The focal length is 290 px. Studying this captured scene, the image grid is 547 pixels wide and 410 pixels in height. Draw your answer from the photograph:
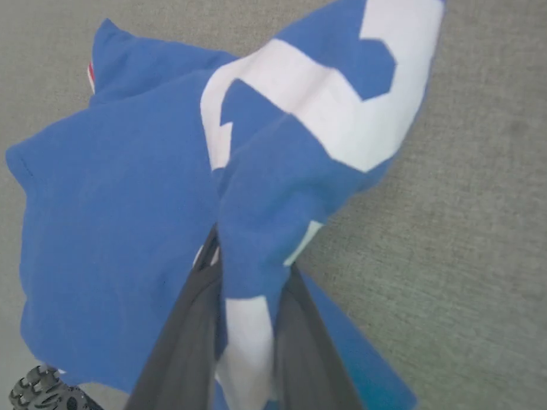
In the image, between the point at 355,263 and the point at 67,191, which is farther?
the point at 67,191

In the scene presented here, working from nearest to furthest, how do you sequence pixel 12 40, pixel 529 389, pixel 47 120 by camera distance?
1. pixel 529 389
2. pixel 47 120
3. pixel 12 40

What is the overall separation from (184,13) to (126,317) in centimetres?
17.2

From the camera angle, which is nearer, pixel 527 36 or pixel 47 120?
pixel 527 36

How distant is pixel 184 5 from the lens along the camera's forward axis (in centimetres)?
16.4

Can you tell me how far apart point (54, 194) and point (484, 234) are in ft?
0.65

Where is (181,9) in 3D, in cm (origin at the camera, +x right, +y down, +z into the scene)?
(-5.4, -11.7, 16.4)

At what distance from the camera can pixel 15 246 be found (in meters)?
0.19

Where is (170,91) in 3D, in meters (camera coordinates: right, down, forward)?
(-0.047, -0.052, 0.127)

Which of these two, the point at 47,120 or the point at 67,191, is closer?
the point at 67,191

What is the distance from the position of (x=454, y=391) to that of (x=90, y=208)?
17.0cm

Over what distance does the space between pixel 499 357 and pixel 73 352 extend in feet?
0.60

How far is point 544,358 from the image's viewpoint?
0.327 feet

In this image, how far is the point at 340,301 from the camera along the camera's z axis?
11.8cm

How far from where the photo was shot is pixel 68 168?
0.477ft

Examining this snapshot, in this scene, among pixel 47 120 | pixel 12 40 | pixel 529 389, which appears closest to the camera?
pixel 529 389

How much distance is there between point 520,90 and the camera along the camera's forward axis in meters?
0.11

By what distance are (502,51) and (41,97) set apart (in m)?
0.28

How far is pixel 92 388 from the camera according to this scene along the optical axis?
0.16m

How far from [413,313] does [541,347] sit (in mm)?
38

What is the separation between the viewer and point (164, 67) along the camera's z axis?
0.450 feet

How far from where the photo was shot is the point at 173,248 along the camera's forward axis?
12.3 cm

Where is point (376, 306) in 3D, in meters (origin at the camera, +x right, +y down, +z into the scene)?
(0.038, 0.038, 0.114)
